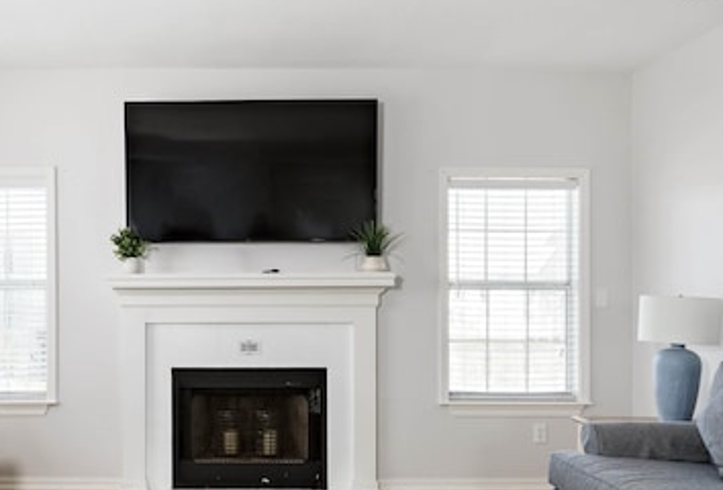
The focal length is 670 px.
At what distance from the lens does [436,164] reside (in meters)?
4.38

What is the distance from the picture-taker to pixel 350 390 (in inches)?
163

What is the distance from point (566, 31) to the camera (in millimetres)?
3857

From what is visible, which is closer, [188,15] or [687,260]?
[188,15]

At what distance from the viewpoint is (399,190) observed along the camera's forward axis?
14.2 ft

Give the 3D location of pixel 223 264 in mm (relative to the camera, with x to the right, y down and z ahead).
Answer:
(-877, 123, 4130)

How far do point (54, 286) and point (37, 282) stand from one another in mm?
130

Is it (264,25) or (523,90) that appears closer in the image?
(264,25)

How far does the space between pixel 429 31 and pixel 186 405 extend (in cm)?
259

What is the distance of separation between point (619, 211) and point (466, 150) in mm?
1064

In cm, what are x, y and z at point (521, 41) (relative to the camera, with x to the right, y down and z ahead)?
(85, -111, 397)

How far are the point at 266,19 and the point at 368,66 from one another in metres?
0.97

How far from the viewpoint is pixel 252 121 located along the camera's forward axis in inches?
161

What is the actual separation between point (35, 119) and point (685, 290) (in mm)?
3960

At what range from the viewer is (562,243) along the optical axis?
4.56m

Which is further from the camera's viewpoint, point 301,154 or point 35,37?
point 301,154

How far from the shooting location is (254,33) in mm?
3631

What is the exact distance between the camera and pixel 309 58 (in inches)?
160

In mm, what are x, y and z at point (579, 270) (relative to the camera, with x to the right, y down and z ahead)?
(1357, 179, 4524)

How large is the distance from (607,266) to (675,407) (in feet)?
4.03

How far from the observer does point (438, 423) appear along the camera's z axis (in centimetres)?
427
